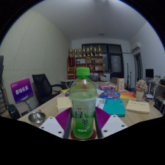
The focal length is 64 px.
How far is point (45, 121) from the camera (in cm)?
7.3
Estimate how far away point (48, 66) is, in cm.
178.7
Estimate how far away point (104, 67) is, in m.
3.414
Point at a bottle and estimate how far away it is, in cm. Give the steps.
Location: (82, 103)
Endpoints: (71, 103), (95, 103)
Size in pixels = 95 - 71 = 24 px
True size ≈ 4.3 cm
Depth = focal length * true size / size in pixels = 64 * 4.3 / 24 = 11.5 cm
